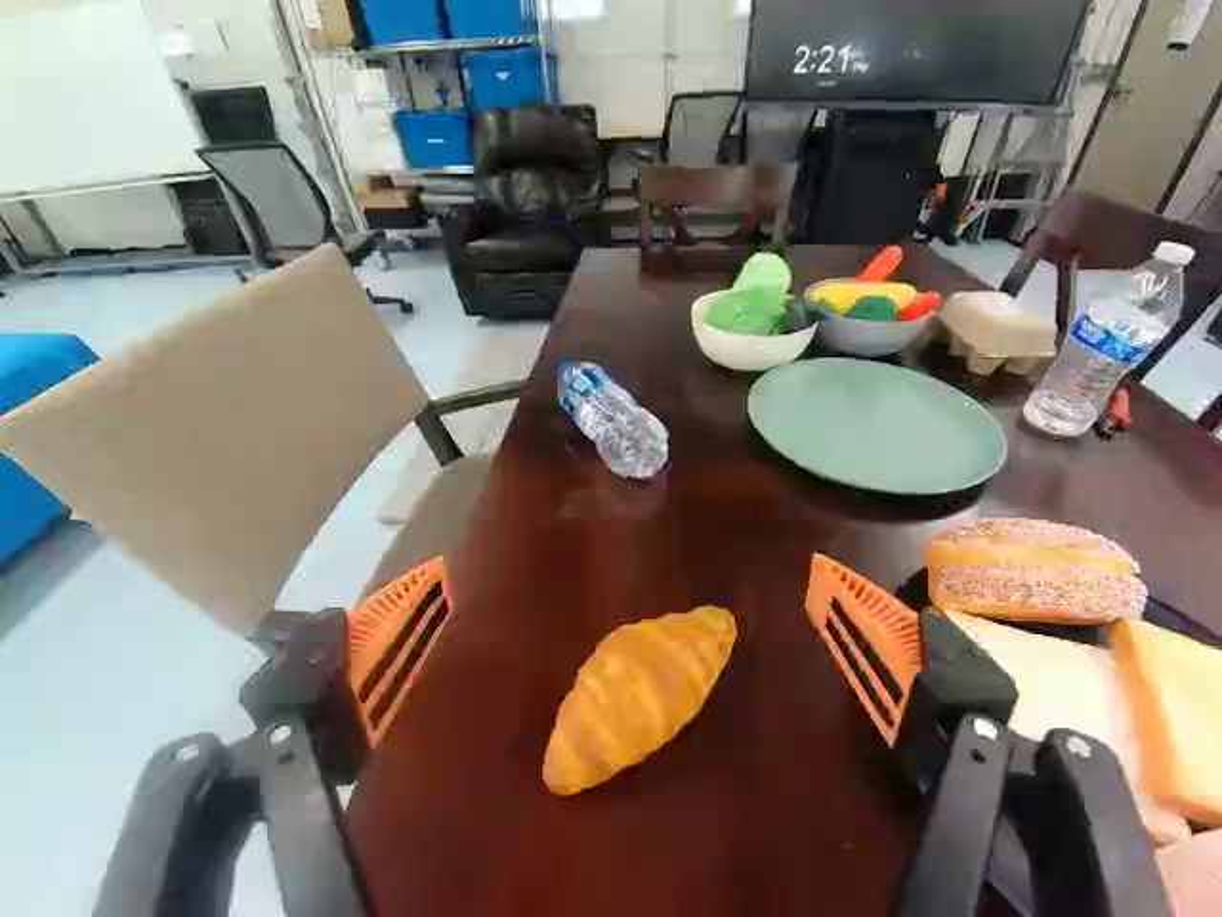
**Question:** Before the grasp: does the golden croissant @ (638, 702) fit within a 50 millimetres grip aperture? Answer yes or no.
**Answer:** no

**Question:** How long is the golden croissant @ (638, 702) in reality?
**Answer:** 140 millimetres

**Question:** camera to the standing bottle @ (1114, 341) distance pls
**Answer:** 415 millimetres

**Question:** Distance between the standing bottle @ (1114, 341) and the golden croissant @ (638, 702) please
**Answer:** 541 millimetres

